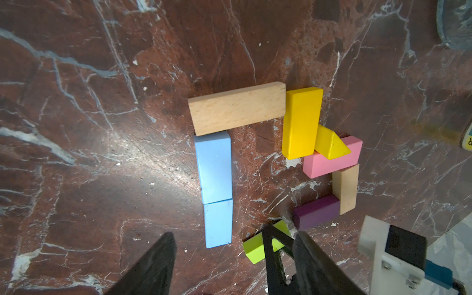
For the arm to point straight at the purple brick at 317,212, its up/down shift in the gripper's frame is 0.078 metres down.
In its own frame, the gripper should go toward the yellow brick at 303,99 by 0.057 metres right and 0.058 metres up.
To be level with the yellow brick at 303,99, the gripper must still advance 0.078 metres.
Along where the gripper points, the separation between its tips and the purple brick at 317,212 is 0.092 metres.
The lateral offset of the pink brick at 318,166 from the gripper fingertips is 0.089 metres right.
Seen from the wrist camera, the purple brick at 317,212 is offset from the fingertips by 0.105 metres right.
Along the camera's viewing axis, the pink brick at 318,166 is 0.176 metres out.
